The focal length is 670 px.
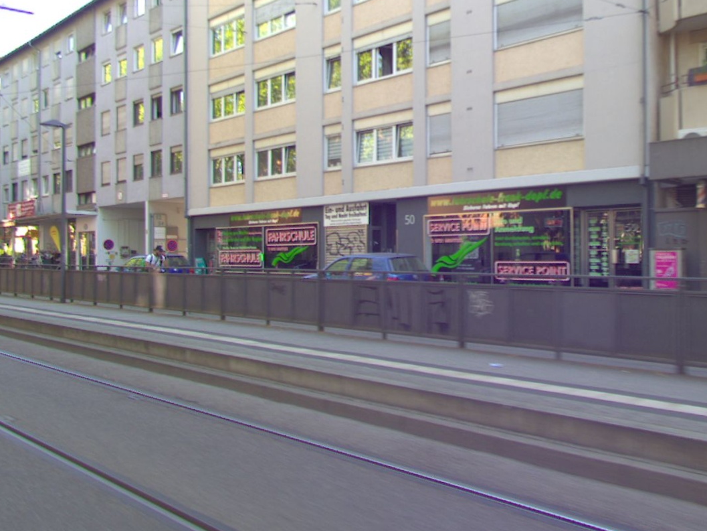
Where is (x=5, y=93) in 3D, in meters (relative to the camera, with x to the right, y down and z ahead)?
(-25.24, -12.29, 52.05)

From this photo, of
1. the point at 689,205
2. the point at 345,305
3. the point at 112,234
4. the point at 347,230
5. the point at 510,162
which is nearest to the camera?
the point at 345,305

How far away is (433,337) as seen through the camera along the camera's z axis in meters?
8.83

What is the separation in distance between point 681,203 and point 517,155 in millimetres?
4638

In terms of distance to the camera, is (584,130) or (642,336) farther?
(584,130)

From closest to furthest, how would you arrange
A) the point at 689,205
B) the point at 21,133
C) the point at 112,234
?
the point at 689,205
the point at 112,234
the point at 21,133

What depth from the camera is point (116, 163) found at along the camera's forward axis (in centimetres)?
3801

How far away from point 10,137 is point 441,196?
41529 mm

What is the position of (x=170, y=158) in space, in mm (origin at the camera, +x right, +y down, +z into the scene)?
(-8737, -5060, 33504)

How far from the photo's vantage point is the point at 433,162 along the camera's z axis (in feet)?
67.6

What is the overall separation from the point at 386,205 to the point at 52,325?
523 inches

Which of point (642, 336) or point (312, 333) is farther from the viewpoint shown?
point (312, 333)

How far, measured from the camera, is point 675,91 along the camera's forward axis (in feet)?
47.5

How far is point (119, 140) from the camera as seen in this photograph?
37.3 meters

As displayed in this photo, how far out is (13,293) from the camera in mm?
21179

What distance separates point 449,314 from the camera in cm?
859

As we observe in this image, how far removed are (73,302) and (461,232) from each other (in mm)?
10757

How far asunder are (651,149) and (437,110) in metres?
7.21

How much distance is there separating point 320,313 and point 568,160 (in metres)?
9.59

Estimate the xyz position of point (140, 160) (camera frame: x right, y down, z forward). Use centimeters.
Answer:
(-1076, -527, 3573)

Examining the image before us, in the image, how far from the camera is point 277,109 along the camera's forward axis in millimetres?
26618

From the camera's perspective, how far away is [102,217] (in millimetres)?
40099
